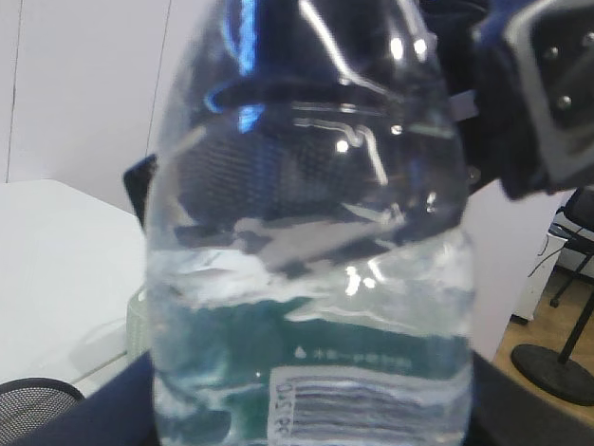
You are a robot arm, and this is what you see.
estimated 3D distance, the spot at pixel 560,223 to the spot at pixel 547,309	557 mm
distance camera to the spot at pixel 48,413	387 mm
distance camera to the spot at pixel 108,416	71 mm
Euclidean the spot at pixel 108,416–the spot at pixel 540,223	1684 mm
spatial distance the spot at pixel 48,413 to the spot at pixel 26,167	809 mm
the spot at pixel 547,309 distance from lens	3018 mm
the spot at pixel 560,223 depth (from camera)	2974 mm
